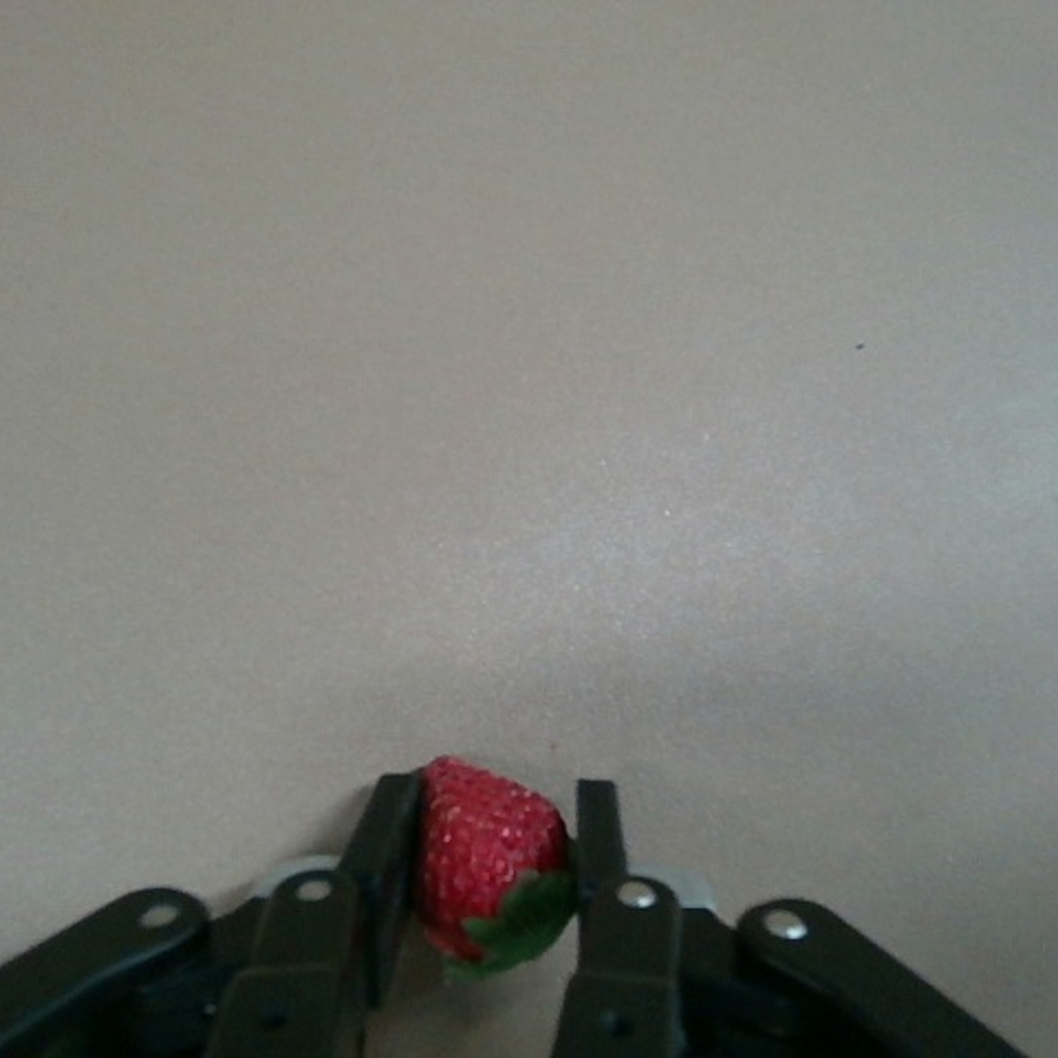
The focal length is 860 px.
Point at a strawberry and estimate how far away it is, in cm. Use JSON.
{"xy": [494, 891], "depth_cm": 13.4}
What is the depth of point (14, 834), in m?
0.142
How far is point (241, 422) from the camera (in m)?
0.171
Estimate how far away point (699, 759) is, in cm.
17.8
